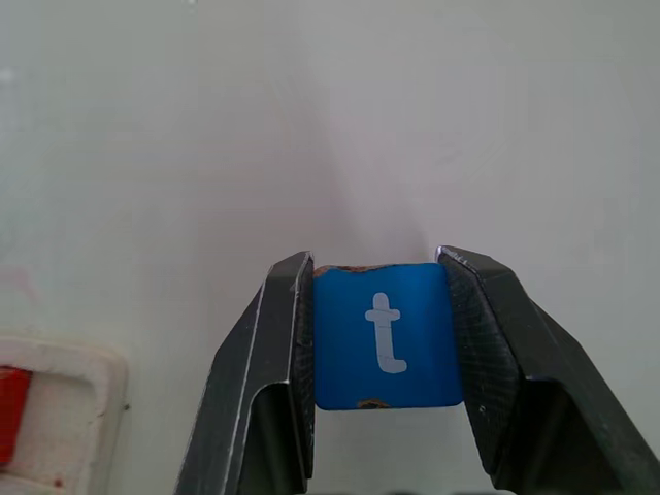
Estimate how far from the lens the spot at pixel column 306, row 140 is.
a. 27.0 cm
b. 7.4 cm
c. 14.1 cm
c

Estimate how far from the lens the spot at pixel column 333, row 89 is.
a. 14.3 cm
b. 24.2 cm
a

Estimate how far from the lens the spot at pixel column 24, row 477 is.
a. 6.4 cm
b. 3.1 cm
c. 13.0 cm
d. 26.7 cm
c

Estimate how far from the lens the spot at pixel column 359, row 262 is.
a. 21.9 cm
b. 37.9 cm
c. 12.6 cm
c

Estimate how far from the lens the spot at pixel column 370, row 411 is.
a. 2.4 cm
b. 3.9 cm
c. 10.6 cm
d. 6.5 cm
c

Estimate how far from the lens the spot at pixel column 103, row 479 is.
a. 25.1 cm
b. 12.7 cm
b

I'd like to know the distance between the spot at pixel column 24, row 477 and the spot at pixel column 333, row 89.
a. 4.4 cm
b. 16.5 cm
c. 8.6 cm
b

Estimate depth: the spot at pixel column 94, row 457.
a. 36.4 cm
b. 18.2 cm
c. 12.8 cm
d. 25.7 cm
c

